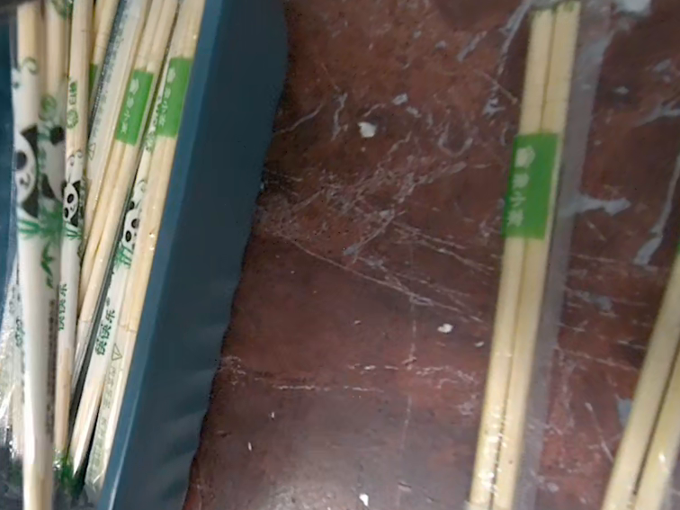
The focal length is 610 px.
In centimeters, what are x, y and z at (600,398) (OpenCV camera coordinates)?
(6.7, 3.7, 18.2)

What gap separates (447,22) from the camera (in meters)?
0.20

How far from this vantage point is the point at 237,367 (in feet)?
0.73

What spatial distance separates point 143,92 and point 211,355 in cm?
10.1

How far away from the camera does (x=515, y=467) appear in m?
0.18

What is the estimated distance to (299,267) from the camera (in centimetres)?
21.5

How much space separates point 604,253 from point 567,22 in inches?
2.30

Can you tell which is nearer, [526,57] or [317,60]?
[526,57]

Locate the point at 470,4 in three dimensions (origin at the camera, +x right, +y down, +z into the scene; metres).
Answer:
(0.036, -0.069, 0.202)

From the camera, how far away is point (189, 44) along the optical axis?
0.22 meters

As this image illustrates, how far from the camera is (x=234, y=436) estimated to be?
0.721 feet

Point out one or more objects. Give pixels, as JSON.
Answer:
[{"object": "storage box", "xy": [189, 326]}]

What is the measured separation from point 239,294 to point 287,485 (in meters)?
0.07

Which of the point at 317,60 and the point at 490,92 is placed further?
the point at 317,60

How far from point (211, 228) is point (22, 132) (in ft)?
0.21

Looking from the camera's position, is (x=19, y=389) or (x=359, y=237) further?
(x=19, y=389)

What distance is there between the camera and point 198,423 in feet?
0.69

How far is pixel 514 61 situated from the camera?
0.20m
